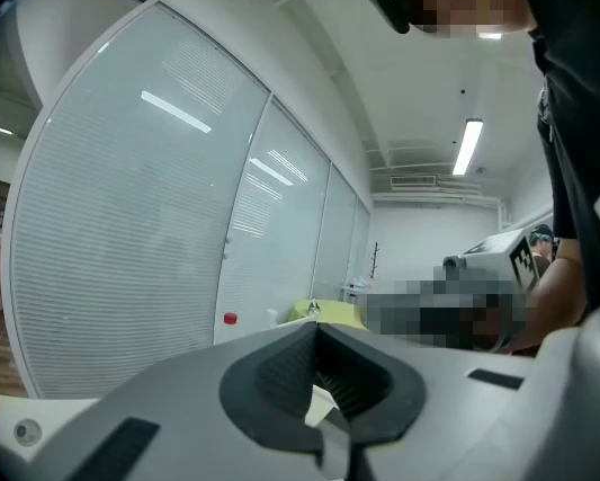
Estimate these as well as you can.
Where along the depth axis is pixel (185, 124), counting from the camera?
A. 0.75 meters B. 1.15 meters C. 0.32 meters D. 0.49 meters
A
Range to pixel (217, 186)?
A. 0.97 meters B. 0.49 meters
A
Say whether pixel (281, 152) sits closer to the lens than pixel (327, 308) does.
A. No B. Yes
B
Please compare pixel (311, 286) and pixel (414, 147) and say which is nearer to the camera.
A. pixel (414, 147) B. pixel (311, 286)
B
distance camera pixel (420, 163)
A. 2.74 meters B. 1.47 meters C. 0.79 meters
A
